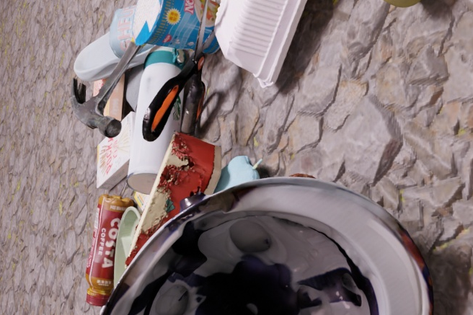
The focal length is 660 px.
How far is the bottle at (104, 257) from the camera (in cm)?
106.9
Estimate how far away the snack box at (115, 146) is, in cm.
114.3
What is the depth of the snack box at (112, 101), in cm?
119.2
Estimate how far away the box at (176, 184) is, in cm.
78.0
